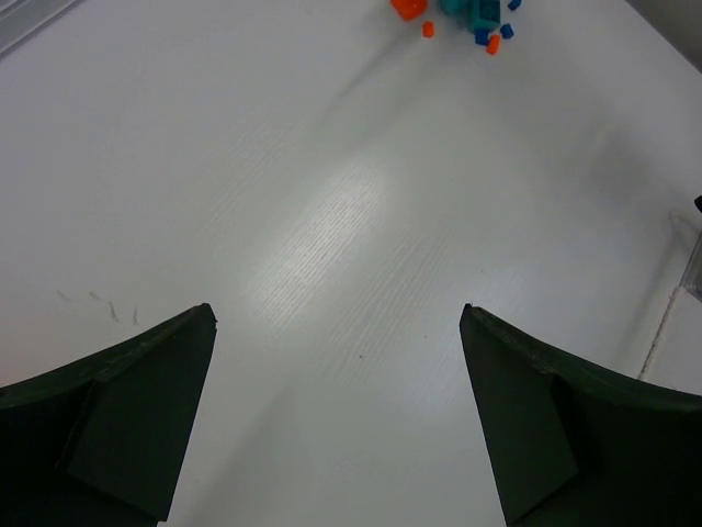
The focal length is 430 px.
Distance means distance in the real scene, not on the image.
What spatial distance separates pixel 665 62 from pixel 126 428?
0.793 metres

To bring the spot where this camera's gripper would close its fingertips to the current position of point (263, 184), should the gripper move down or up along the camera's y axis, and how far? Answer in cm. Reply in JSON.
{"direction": "up", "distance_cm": 9.4}

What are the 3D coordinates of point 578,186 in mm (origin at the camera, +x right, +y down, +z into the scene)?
(273, -95, 522)

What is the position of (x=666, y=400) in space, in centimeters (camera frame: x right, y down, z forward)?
(4.9, 2.1, 6.7)

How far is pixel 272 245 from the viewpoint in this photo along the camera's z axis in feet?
1.318

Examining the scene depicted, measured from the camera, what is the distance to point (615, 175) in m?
0.543

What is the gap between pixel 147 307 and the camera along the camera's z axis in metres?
0.361

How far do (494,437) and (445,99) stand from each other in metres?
0.448

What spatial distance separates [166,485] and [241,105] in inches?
14.96

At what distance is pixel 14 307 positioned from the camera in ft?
1.097

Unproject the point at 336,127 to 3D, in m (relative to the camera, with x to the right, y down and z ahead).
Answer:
(-0.020, -0.141, 0.445)

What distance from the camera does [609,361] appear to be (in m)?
0.483

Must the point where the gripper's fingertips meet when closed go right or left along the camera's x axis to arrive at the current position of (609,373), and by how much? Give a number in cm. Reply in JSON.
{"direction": "right", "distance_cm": 5.8}

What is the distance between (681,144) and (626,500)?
2.284 feet

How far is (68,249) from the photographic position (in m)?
0.353

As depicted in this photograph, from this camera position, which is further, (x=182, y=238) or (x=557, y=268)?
(x=557, y=268)

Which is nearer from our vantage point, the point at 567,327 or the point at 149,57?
the point at 149,57

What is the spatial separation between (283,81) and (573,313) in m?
0.403

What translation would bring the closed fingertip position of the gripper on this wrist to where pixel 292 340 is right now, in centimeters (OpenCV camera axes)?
(-5.0, 5.1, 24.0)

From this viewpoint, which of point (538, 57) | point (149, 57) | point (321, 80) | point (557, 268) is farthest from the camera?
point (538, 57)

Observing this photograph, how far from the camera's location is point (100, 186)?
370 millimetres

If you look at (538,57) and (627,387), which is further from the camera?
(538,57)

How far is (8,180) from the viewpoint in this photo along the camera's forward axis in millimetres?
351

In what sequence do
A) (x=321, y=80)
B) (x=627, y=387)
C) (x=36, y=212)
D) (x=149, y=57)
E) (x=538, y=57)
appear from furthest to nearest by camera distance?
1. (x=538, y=57)
2. (x=321, y=80)
3. (x=149, y=57)
4. (x=36, y=212)
5. (x=627, y=387)

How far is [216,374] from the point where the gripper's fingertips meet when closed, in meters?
0.256

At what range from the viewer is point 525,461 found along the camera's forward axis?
96mm

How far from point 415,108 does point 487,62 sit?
0.128 meters
